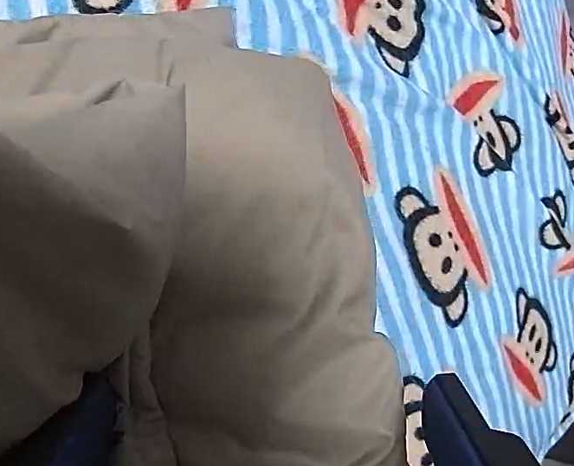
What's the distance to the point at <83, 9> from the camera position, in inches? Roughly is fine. 7 inches
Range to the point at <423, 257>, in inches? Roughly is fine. 12 inches
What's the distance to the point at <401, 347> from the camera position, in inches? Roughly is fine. 11 inches
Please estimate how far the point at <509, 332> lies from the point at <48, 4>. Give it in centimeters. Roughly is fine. 33 centimeters
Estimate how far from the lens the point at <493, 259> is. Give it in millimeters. 332 millimeters
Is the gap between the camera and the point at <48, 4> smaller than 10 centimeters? no
